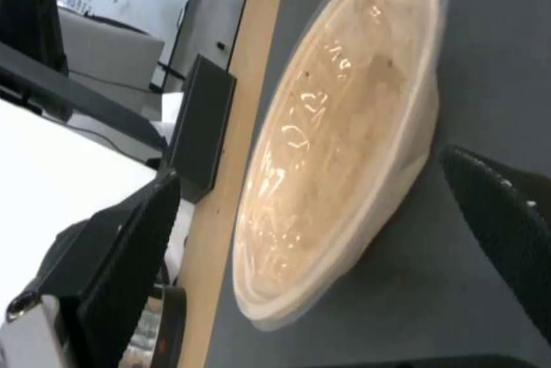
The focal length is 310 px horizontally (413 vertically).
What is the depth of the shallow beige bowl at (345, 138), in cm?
23.7
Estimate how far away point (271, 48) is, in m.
0.55
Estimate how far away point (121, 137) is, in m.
0.90
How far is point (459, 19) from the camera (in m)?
0.21
